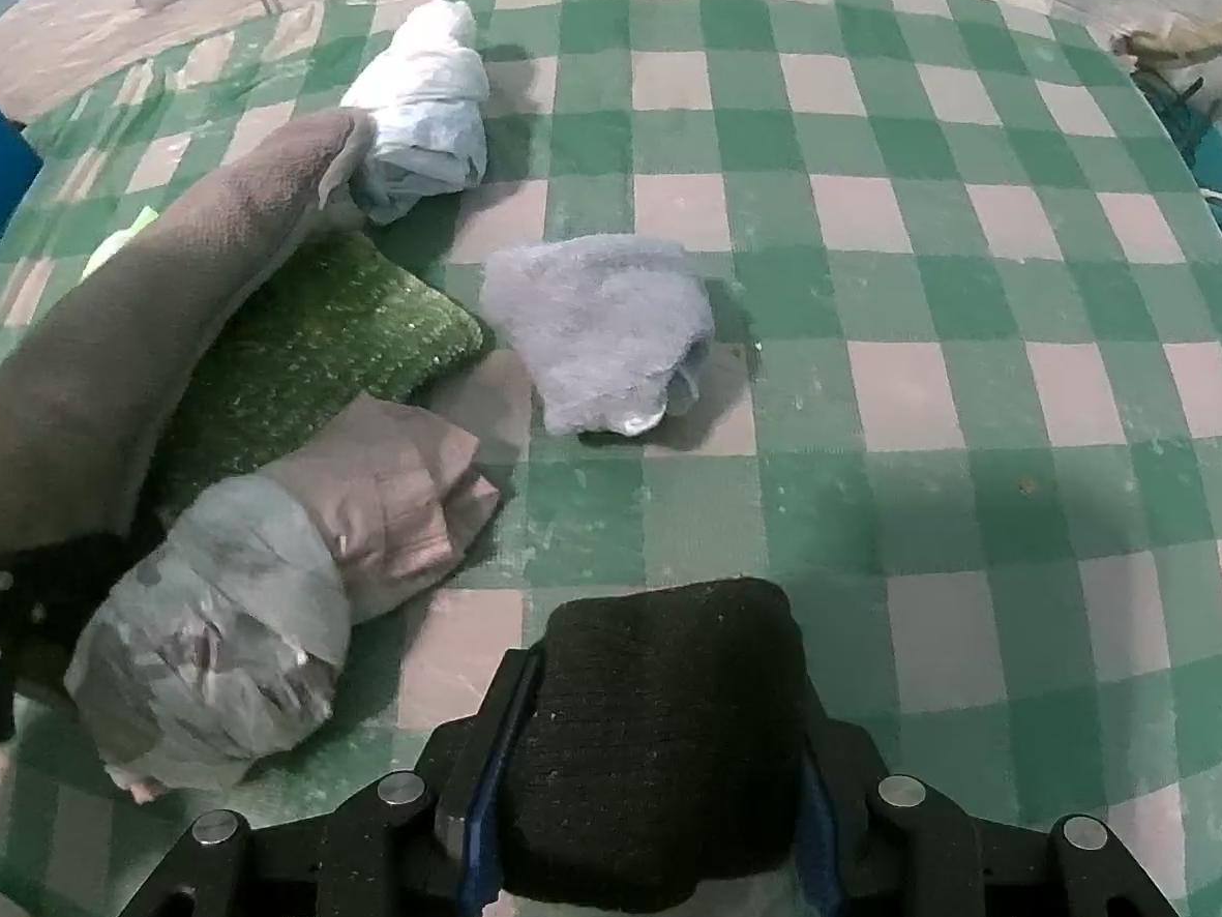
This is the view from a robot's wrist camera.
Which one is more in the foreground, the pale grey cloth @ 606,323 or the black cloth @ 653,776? black cloth
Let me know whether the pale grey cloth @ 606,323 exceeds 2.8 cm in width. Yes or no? Yes
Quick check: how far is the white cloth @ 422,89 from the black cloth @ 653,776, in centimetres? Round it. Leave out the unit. 19
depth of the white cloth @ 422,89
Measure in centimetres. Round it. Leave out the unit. 15
